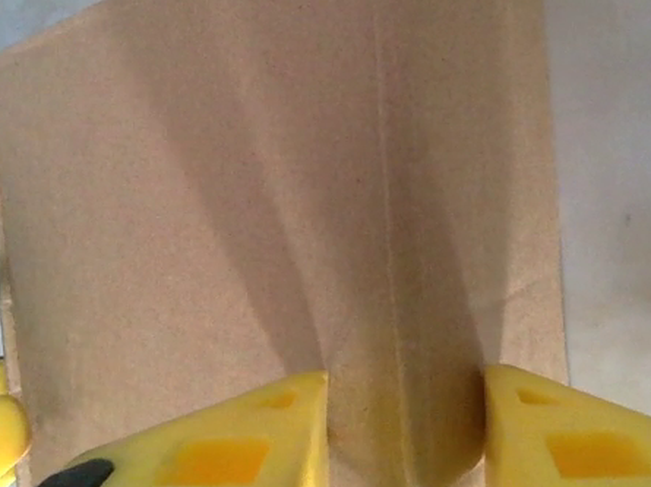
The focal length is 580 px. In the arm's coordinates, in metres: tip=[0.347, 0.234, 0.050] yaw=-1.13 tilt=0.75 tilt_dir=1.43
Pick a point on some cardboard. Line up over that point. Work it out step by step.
Cardboard: pixel (272, 161)
Where the gripper would land: (405, 399)
Gap right in the image ≈ -0.024 m
Gap up in the image ≈ 0.038 m
Image right, in the arm's axes = (cos(yaw), sin(yaw)) = (cos(-1.13), sin(-1.13)) = (0.427, -0.904)
Image up, in the arm's axes = (-sin(yaw), cos(yaw)) = (0.904, 0.427)
Move = gap right × image right + gap up × image up = -0.024 × (0.427, -0.904) + 0.038 × (0.904, 0.427) = (0.024, 0.038) m
Goal = tip + move = (0.347, 0.234) + (0.024, 0.038) = (0.371, 0.272) m
Length of the move = √(0.024² + 0.038²) = 0.045 m
Lined up before the move (within 0.02 m)? 0.045 ≥ 0.02, so no
